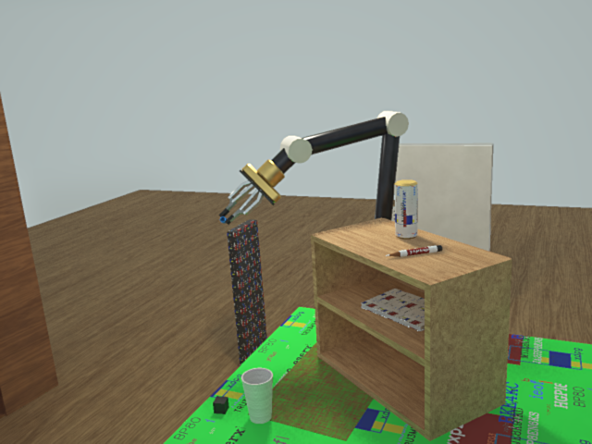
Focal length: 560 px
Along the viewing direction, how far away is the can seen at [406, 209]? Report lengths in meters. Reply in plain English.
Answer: About 1.31 m from the camera.
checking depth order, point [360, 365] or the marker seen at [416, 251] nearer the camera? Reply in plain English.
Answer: the marker seen at [416, 251]
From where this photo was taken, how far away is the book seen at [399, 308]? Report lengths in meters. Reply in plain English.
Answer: Somewhere near 1.32 m.
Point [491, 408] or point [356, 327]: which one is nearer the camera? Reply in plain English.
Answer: Should be point [491, 408].
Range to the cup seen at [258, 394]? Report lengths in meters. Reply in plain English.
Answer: Looks like 1.21 m.
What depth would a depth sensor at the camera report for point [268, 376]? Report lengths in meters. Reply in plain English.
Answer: 1.25 m, roughly.
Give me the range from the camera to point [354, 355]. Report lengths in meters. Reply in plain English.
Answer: The depth is 1.47 m.
